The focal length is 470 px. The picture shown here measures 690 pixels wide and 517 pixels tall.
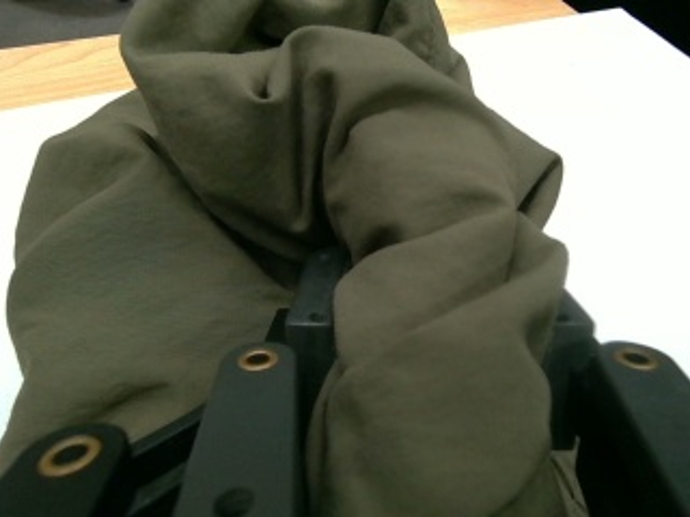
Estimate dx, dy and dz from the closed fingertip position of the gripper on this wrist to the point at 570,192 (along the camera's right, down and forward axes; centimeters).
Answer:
(11.1, -4.5, 14.4)

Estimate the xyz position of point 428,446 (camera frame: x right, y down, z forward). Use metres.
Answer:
(0.011, 0.025, 0.061)

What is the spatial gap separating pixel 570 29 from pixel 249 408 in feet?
1.38

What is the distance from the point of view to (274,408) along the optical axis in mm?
64

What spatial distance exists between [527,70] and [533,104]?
41mm

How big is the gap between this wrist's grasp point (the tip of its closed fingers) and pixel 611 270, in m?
0.16

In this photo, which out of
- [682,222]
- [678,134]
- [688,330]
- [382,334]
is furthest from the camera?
[678,134]

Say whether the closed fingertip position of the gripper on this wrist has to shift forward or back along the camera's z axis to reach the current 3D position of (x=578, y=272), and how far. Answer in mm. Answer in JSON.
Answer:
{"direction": "forward", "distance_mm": 111}

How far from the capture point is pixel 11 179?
0.23m

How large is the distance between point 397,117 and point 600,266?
0.18 meters

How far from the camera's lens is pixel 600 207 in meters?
0.25

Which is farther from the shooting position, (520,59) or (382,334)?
(520,59)

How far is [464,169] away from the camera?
0.09 metres

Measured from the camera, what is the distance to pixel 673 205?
0.847 feet

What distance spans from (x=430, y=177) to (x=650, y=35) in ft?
1.38

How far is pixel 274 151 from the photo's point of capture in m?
0.10

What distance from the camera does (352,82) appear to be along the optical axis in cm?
9.3

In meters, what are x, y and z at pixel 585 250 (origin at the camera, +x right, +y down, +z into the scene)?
(0.123, -0.004, 0.232)

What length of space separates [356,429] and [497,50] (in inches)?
13.53

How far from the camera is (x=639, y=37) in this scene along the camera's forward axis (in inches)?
14.78

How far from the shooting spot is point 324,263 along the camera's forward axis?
10.4 cm

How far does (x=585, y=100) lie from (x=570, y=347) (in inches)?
11.61

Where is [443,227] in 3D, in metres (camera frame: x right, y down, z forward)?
(0.017, -0.006, 0.082)

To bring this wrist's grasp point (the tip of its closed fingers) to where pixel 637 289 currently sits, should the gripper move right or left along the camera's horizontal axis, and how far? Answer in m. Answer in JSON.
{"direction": "right", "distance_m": 0.127}

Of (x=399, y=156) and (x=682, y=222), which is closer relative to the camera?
(x=399, y=156)

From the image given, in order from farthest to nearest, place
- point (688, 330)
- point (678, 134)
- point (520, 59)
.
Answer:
point (520, 59) > point (678, 134) > point (688, 330)
